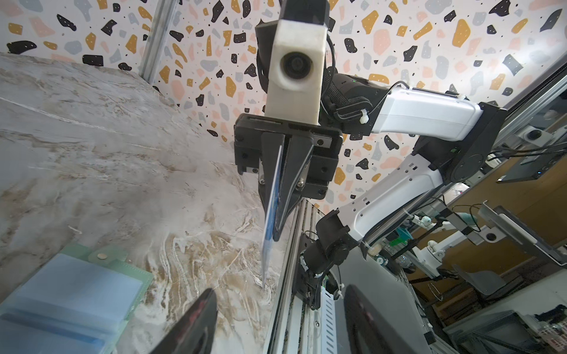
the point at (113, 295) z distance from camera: 23.7 cm
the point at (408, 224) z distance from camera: 84.8 cm
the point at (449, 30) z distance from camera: 55.2 cm
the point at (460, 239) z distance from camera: 108.4 cm
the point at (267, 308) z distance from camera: 35.8 cm
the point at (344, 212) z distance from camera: 44.2 cm
